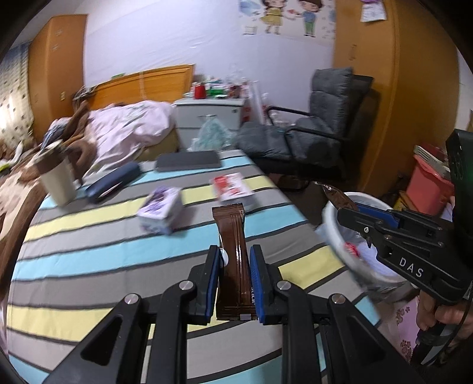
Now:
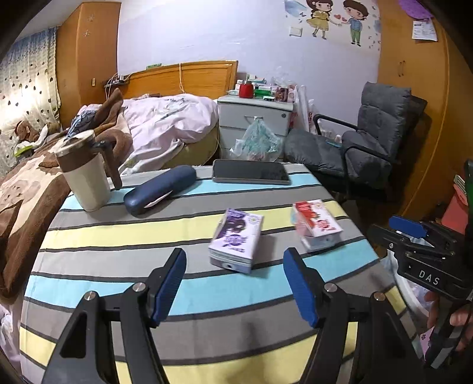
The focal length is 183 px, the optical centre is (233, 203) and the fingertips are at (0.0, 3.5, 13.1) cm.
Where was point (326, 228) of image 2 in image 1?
[237, 193]
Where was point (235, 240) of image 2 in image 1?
[155, 207]
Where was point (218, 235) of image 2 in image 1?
[143, 205]
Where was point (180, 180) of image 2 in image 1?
[127, 173]
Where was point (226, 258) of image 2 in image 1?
[149, 222]
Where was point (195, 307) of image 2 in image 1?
[128, 261]
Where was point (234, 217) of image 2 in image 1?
[159, 192]
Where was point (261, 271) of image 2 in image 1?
[181, 233]
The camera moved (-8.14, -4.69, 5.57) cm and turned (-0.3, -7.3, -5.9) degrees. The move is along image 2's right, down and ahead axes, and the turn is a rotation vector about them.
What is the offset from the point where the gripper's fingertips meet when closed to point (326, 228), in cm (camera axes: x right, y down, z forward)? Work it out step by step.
Match in image 1: (237, 193)
Lens distortion: too large to triangulate
Depth: about 21.9 cm
Right of the camera: about 12.4 cm
Down from the camera: about 3.2 cm
From the fingertips = (right, down, depth) - fingertips = (12.4, 3.2, 21.9) - (0.0, 3.5, 13.1) = (12.4, -0.3, 8.8) cm
Would closing now pinch that exact spot? no
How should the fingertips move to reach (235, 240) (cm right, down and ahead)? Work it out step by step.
Match in image 1: (155, 207)
Lens distortion: too large to triangulate
Depth: about 20.0 cm
Right of the camera = (x - centre x) * depth / focal length = (235 - 233) * 20.0 / 183 = 0.2 cm
Down from the camera = (y - centre y) * depth / focal length = (240 - 203) * 20.0 / 183 = 4.0 cm
From the fingertips = (right, down, depth) - fingertips = (0.2, 4.0, 20.0) - (0.0, 3.5, 13.1) = (0.2, 0.5, 6.9) cm
Would closing now pinch that exact spot? no
